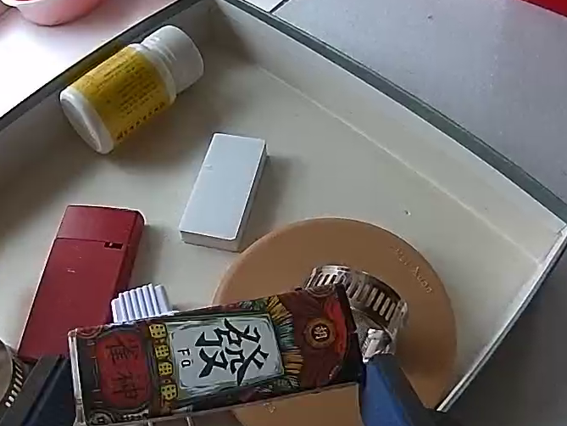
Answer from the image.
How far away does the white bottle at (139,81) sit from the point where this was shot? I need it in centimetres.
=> 21.9
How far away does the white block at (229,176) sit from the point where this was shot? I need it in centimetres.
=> 20.8
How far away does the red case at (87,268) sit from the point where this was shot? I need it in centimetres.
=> 19.4
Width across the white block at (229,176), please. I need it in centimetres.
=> 2.4
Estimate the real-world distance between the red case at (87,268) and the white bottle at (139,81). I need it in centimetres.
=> 8.4
